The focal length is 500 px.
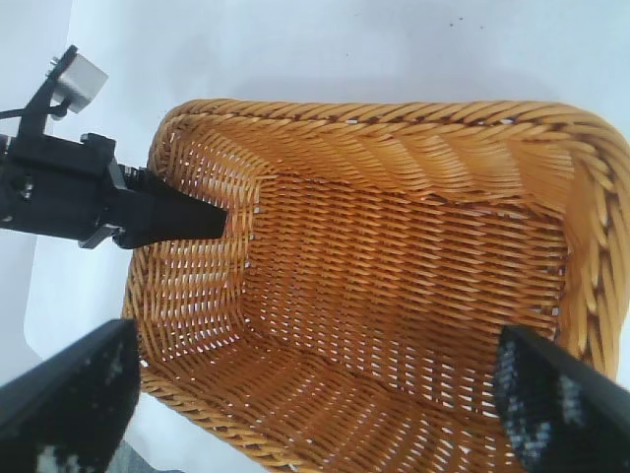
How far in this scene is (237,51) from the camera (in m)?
0.41

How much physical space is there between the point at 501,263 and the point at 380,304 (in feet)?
0.26

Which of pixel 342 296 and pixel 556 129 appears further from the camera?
pixel 342 296

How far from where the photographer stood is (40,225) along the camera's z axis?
0.27 meters

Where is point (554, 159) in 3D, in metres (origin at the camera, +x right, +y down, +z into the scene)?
(0.093, -0.026, 0.199)

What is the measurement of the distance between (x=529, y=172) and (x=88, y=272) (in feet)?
1.49

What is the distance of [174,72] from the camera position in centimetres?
45.9

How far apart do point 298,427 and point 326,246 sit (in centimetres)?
11.5

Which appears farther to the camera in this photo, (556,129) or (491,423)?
(491,423)

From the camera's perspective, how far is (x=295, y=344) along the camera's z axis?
348mm

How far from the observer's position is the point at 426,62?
12.28 inches

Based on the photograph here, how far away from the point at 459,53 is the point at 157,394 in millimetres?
273

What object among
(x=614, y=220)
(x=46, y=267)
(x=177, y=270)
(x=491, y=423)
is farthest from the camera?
(x=46, y=267)

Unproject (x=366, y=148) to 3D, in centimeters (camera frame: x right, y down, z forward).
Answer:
(2.6, -4.1, 26.4)

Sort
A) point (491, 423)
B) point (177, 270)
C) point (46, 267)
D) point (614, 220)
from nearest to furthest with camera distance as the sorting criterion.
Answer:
point (614, 220), point (491, 423), point (177, 270), point (46, 267)

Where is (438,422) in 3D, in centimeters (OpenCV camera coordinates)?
(6.5, 10.6, 27.6)

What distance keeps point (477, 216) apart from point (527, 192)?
33mm

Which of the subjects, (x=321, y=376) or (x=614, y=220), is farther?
(x=321, y=376)

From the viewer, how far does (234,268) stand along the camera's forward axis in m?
0.38

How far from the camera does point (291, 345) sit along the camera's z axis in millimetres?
350

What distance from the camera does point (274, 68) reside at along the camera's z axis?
1.266 feet

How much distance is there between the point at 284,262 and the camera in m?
0.36

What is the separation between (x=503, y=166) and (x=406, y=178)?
6.5 cm
